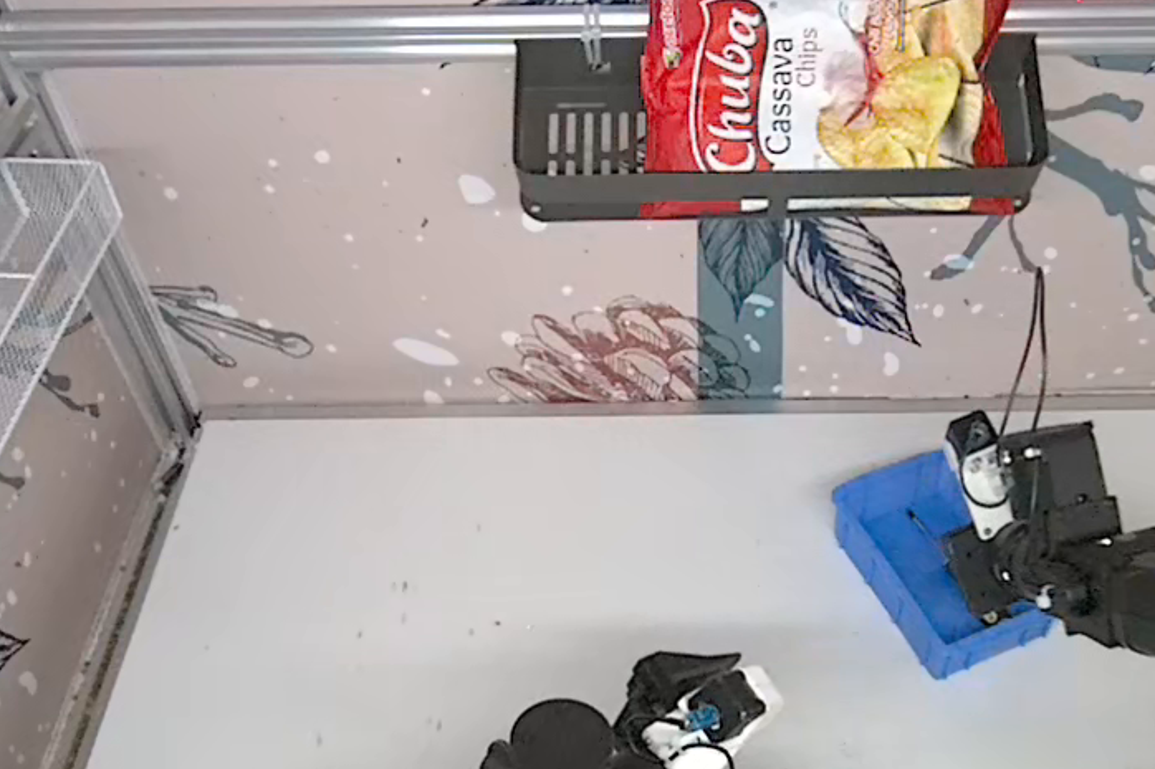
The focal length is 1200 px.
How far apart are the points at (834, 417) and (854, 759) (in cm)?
42.2
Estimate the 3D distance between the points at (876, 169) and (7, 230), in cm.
66.6
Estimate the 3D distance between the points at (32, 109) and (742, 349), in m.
0.660
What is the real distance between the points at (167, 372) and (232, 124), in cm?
30.1
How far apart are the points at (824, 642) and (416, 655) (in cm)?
36.4
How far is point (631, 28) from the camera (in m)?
0.920
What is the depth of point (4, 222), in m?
0.928
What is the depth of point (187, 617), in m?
1.083
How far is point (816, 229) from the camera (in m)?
1.132
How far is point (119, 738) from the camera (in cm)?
100.9
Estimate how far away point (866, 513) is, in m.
1.117
